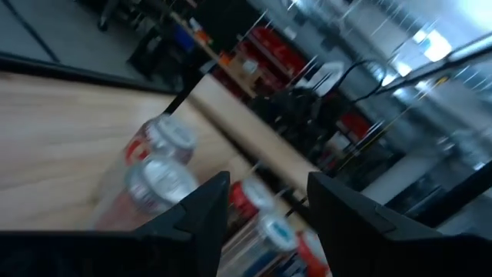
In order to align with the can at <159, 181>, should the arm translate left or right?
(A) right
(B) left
B

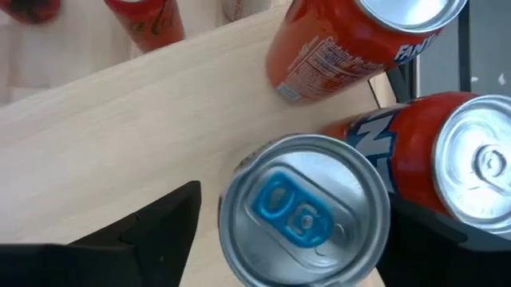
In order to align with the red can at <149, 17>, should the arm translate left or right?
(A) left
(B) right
A

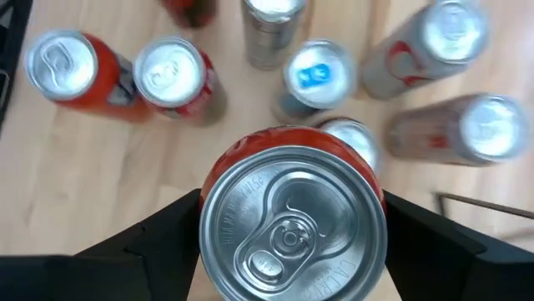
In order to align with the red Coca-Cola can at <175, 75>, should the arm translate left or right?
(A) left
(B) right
A

